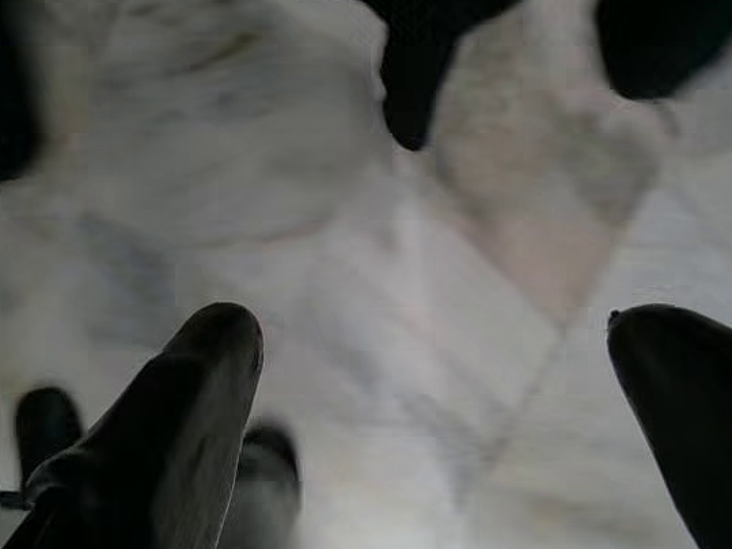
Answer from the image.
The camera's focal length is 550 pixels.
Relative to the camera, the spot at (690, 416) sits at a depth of 8 cm.
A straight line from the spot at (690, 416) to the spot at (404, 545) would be 63 cm long.
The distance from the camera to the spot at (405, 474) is 64 cm.
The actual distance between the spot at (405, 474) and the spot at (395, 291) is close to 21 cm.
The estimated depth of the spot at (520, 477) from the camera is 66 cm.
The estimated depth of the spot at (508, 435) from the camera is 66 cm.
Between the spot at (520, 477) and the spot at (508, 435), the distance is 5 cm.
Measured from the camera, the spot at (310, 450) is 62 cm away.
